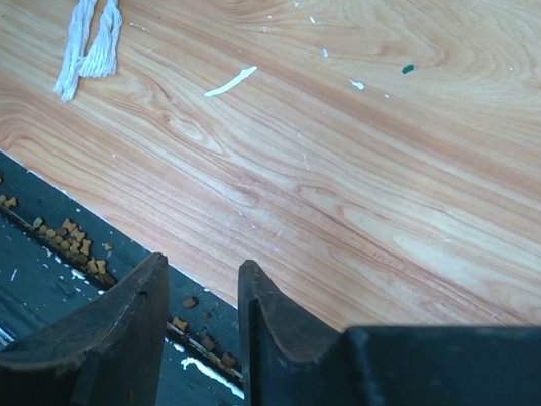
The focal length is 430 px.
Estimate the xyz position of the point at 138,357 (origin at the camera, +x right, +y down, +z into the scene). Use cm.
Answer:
(-3.1, 3.6, 9.7)

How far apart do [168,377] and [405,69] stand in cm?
21.1

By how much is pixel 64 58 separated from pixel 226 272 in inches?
7.06

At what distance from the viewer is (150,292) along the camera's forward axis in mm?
111

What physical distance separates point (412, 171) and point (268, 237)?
0.080 metres

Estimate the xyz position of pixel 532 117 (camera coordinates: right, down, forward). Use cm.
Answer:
(12.2, -4.0, 21.9)

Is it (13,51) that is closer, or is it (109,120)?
(109,120)

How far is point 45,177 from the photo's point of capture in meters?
0.273

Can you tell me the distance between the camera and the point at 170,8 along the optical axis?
26.9 cm

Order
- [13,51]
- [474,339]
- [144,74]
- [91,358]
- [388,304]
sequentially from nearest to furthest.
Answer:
1. [474,339]
2. [91,358]
3. [388,304]
4. [144,74]
5. [13,51]

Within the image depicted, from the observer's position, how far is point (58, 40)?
285 mm

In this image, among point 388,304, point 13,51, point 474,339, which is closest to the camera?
point 474,339

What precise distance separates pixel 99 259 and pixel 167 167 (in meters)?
0.083

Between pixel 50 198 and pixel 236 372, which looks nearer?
pixel 236 372

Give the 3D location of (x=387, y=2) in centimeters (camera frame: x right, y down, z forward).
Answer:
(6.1, -10.6, 24.0)

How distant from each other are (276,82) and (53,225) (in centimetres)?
18.2

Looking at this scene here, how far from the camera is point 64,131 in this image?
0.275 metres

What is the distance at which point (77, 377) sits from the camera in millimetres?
57

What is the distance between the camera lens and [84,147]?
0.885 feet

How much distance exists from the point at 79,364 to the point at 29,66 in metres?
0.295

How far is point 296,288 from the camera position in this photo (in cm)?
23.1

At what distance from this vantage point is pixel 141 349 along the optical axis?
100mm
